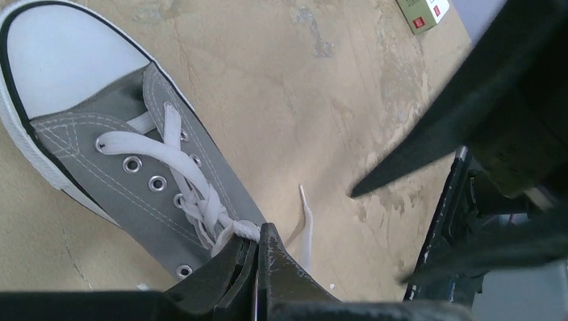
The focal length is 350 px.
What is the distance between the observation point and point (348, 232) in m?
0.331

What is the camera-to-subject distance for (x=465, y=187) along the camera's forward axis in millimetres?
475

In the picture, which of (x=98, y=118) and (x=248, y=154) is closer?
(x=98, y=118)

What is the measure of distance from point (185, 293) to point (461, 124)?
14.8cm

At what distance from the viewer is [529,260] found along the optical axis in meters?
0.164

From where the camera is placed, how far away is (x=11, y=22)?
0.157 meters

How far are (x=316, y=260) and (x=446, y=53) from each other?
0.413m

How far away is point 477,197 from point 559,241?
0.360 meters

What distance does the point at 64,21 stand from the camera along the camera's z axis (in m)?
0.169

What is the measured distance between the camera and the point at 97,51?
0.584ft

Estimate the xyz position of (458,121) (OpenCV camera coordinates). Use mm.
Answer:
(81, -18, 162)

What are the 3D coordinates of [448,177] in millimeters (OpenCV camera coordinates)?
(226, 23, 477)

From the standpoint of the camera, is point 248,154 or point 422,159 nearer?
point 422,159

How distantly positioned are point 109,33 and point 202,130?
0.072 m

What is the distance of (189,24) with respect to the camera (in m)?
0.261

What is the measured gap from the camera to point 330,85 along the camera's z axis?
352mm

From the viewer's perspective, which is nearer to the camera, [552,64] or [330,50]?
[552,64]
